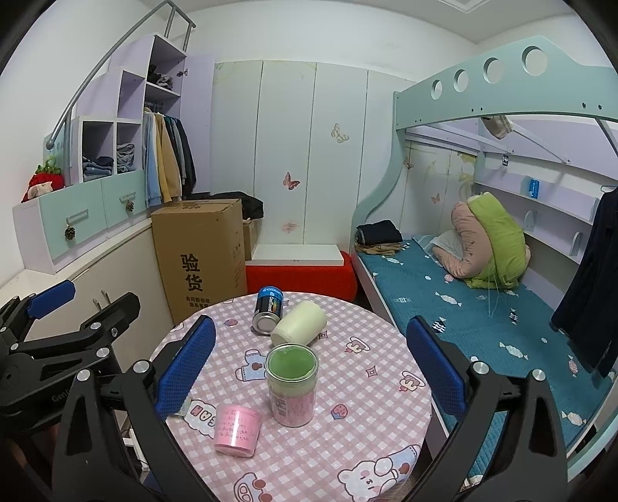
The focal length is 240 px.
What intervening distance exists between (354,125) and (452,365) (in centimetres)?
179.4

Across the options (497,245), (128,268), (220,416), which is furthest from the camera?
(497,245)

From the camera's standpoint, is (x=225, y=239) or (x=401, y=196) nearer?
(x=225, y=239)

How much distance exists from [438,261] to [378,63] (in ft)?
5.198

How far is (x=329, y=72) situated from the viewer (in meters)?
1.390

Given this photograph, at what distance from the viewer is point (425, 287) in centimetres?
123.1

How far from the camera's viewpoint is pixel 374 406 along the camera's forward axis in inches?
12.92

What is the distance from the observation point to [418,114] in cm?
116.9

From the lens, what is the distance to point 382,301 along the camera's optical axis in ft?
3.811

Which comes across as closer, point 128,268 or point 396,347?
point 396,347

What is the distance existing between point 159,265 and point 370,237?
135.2cm

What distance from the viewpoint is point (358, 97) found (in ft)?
4.834

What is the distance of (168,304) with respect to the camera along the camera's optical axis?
1.233m

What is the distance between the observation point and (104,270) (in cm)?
70.0

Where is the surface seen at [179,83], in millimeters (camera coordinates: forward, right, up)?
(1250, -958, 1241)

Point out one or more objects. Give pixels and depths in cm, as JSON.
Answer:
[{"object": "pink cup", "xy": [235, 429], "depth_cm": 23.5}]

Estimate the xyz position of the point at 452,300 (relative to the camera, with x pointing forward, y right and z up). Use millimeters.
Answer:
(1103, 775, -267)

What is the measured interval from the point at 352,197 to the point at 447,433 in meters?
1.627
